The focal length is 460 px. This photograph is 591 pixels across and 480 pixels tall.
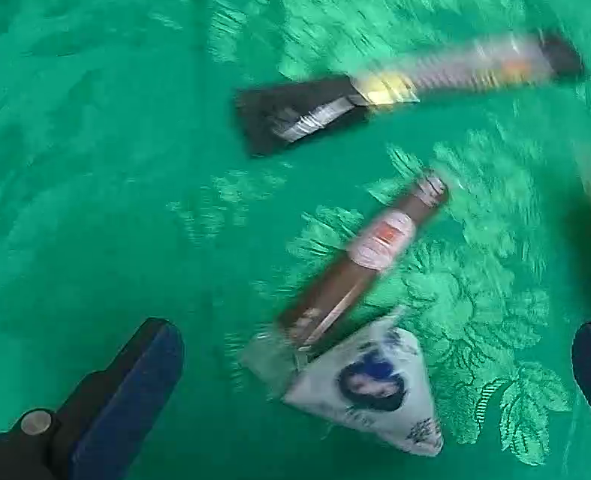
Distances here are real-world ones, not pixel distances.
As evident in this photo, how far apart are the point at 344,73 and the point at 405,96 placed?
35 mm

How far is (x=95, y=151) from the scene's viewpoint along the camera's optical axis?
22.9 cm

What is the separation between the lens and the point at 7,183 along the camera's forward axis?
22.3 cm

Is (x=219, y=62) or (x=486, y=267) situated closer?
(x=486, y=267)

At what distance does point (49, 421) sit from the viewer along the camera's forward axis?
73 millimetres

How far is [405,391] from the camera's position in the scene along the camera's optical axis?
13.9 cm

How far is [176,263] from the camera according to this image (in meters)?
0.200

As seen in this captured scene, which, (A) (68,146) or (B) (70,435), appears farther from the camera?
(A) (68,146)

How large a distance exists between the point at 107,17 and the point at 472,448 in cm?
33.6

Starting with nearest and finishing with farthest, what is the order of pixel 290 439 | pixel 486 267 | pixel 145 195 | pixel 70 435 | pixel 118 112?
pixel 70 435 → pixel 290 439 → pixel 486 267 → pixel 145 195 → pixel 118 112

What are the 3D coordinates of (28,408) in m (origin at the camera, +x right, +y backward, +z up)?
(-0.120, -0.170, -0.076)

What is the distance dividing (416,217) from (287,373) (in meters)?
0.085

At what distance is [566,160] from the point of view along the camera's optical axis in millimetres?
214

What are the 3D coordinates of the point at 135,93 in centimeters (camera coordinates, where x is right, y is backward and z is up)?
(-9.5, -24.7, 8.1)

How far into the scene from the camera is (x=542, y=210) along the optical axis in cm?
20.1

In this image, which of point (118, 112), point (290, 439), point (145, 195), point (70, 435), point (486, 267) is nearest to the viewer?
point (70, 435)

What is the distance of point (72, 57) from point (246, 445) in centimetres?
25.6

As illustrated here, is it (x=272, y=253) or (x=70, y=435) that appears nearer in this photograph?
(x=70, y=435)

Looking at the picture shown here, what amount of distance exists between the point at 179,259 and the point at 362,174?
9.3 centimetres

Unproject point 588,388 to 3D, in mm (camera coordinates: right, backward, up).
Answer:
(68, -91, -38)

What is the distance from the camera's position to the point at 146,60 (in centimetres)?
26.0

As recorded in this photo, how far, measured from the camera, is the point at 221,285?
19.4 centimetres

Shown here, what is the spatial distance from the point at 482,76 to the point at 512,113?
0.027m
